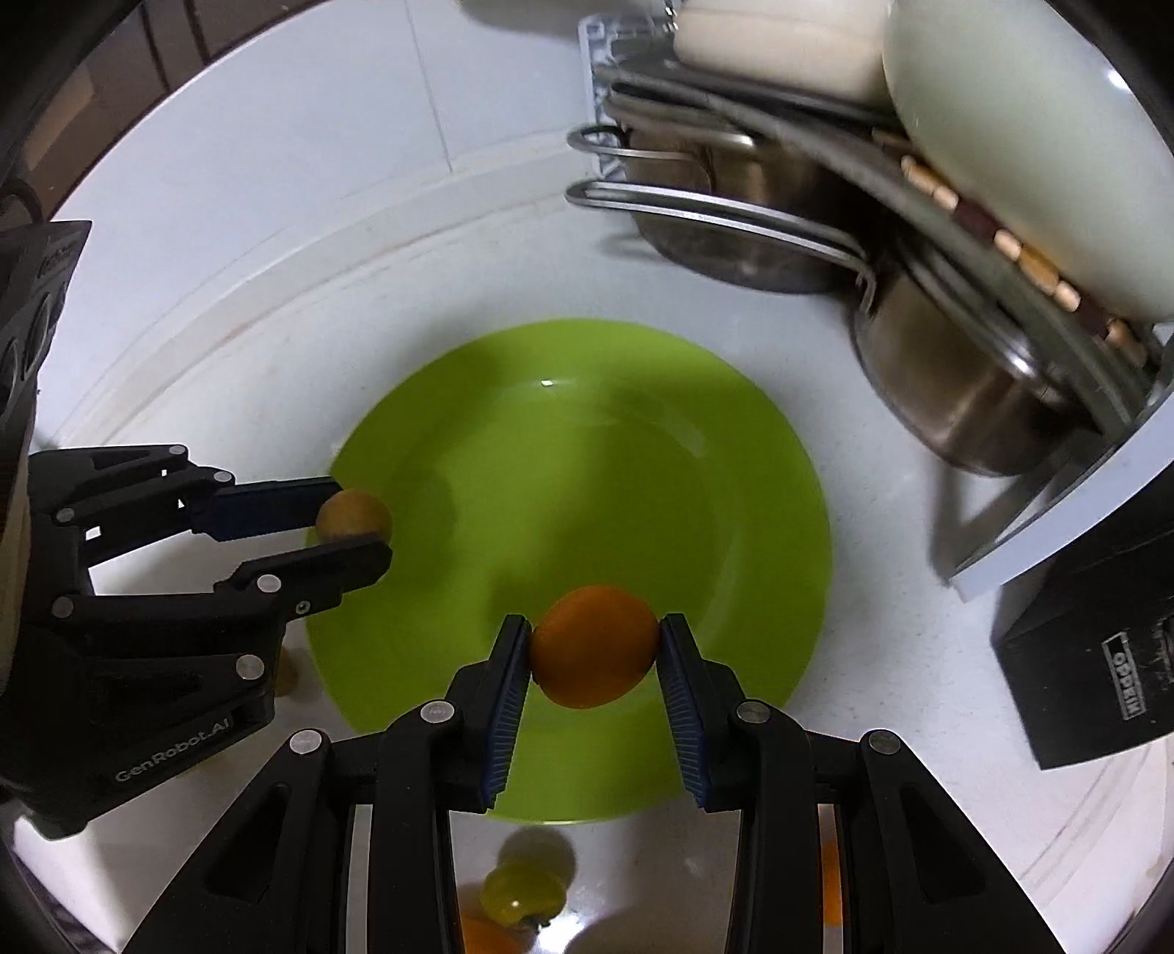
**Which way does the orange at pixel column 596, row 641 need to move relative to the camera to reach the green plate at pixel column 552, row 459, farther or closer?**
farther

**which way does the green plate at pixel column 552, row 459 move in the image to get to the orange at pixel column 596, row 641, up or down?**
down

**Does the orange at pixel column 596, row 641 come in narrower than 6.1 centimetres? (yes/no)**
yes

